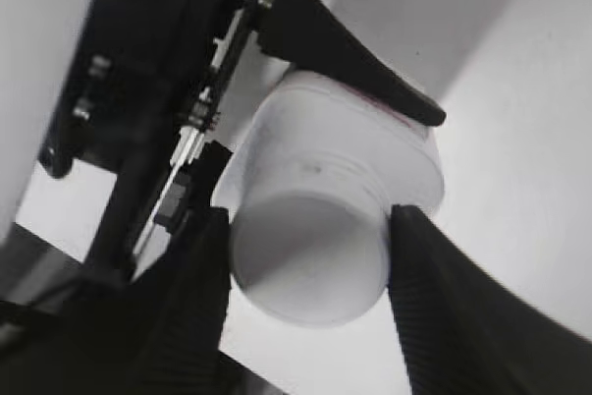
Hey, is the cap located at (309, 252) within 30 mm of your fingertips right now? (yes/no)
Yes
